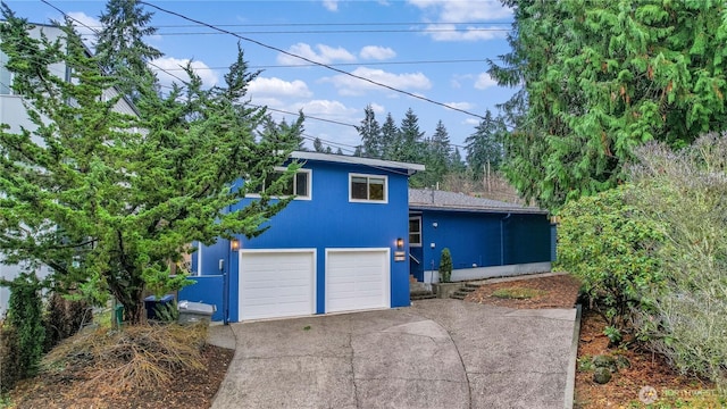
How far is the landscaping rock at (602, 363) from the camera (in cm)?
618.6
